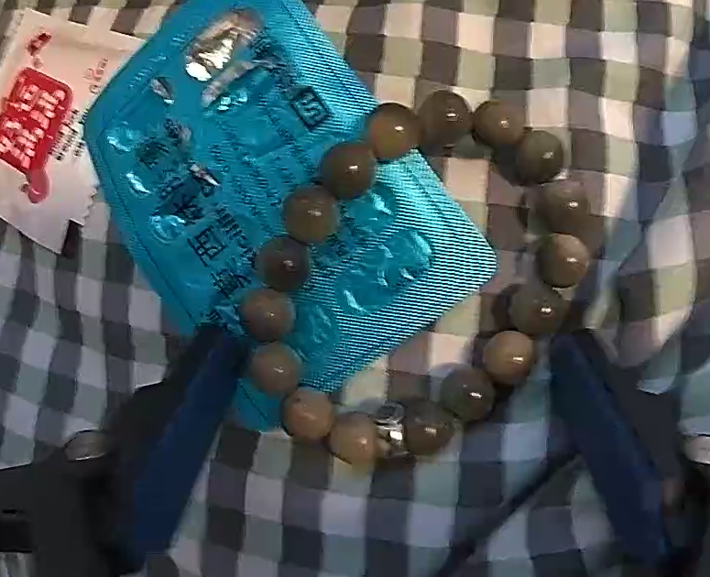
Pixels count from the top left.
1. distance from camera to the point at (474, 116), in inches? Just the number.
4.7
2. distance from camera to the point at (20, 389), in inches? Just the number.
5.7
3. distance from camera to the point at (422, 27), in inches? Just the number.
4.9
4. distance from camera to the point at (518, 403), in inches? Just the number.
4.6
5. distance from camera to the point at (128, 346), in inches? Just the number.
5.6
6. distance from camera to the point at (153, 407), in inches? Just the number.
3.5
